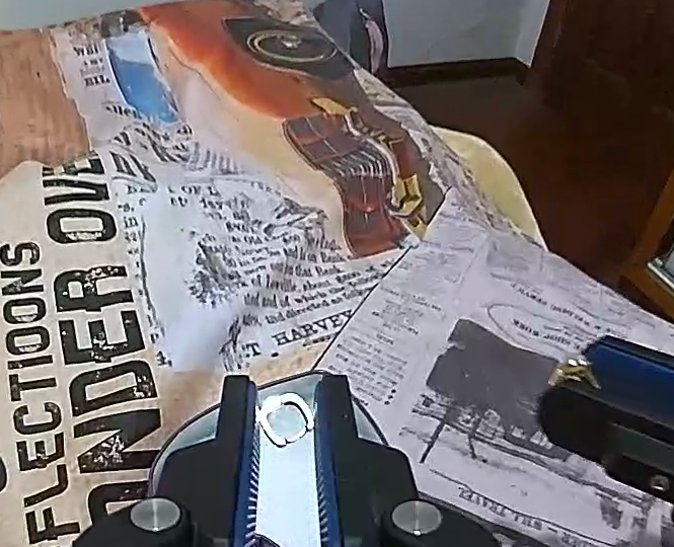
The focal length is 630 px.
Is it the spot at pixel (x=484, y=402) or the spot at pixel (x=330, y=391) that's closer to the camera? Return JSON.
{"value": "spot at pixel (x=330, y=391)"}
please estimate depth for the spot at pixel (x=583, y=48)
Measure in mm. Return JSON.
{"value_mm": 1937}
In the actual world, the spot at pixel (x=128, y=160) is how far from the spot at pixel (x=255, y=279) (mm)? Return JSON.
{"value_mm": 151}
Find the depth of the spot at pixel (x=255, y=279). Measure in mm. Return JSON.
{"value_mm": 343}
